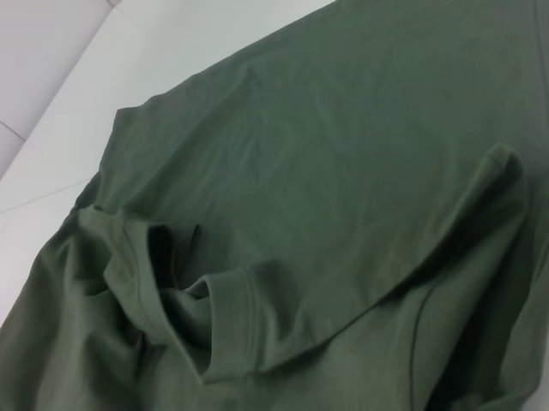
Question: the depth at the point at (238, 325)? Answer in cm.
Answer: Roughly 32.7 centimeters.

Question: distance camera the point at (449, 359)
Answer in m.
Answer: Somewhere near 0.240 meters.

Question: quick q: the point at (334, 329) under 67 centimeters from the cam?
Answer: yes

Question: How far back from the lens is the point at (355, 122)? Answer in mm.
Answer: 389 millimeters, roughly.

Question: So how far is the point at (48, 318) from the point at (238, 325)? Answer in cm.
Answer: Just about 19.7 centimeters.

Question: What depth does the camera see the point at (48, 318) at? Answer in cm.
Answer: Maybe 43.4 centimeters.

